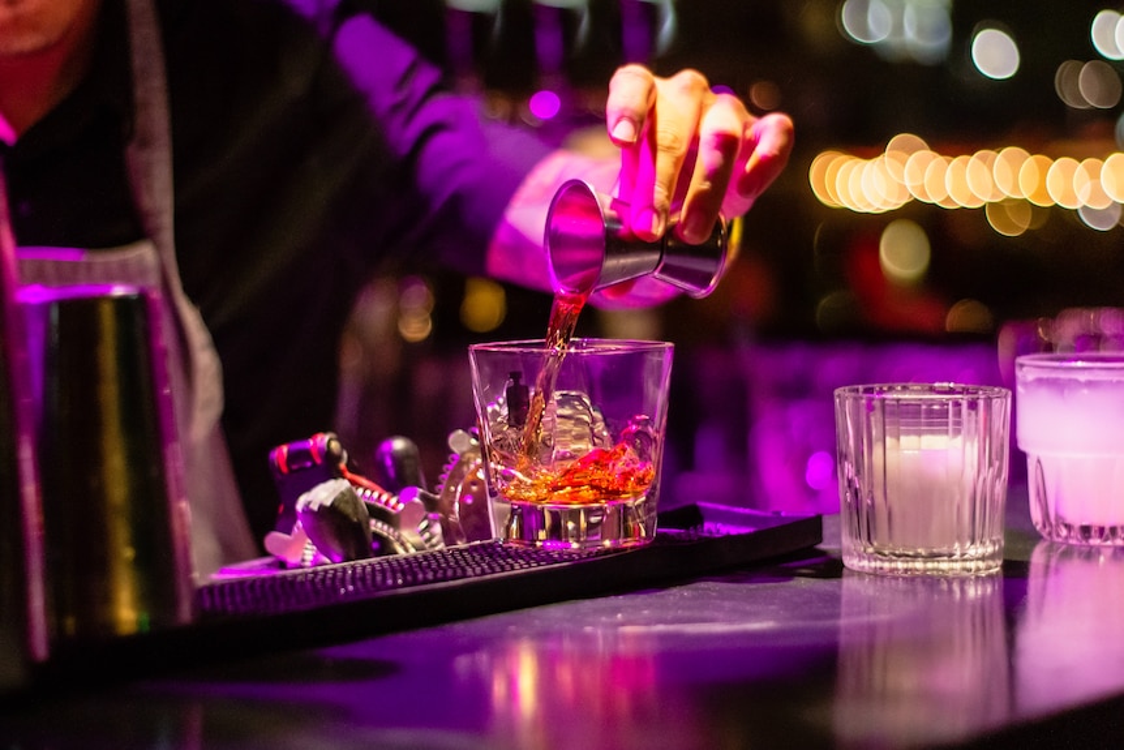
how long is the metal jigger seen at (x=620, y=252)
[centimetres] I'd say 9.1cm.
How wide must the gripper open to fit around the metal jigger seen at (x=620, y=252) (centimetres)? Somewhere near 3.9cm.
So how far away from us is the cocktail shaker seen at (x=107, y=465) in this picture (centimetres)? Around 78.5cm.
